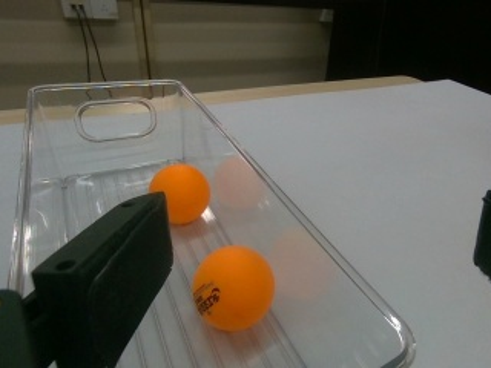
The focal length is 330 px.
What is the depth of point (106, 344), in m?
0.061
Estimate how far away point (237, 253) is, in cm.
16.5
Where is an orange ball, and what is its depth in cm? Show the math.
Pixel: (232, 287)
Opposite edges: (196, 306), (270, 269)
Apparent span = sqrt((270 - 196)^2 + (306 - 269)^2) = 83 px
Actual span: about 3.9 cm
Depth = focal length * actual span / apparent span = 330 * 3.9 / 83 = 15.5 cm
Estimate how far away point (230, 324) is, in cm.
15.4
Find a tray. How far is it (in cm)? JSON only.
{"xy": [108, 131], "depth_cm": 28.0}
